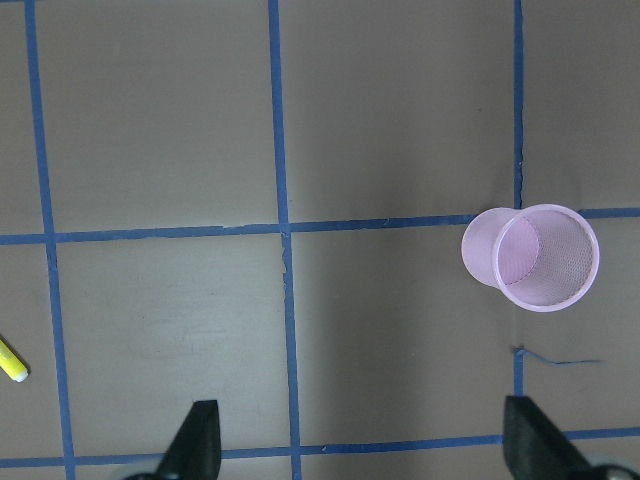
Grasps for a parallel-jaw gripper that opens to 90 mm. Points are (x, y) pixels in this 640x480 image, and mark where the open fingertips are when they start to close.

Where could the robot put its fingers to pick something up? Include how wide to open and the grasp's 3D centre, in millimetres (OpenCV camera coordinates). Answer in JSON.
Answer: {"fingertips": [[477, 298], [512, 274]], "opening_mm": 37, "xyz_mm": [154, 40, 415]}

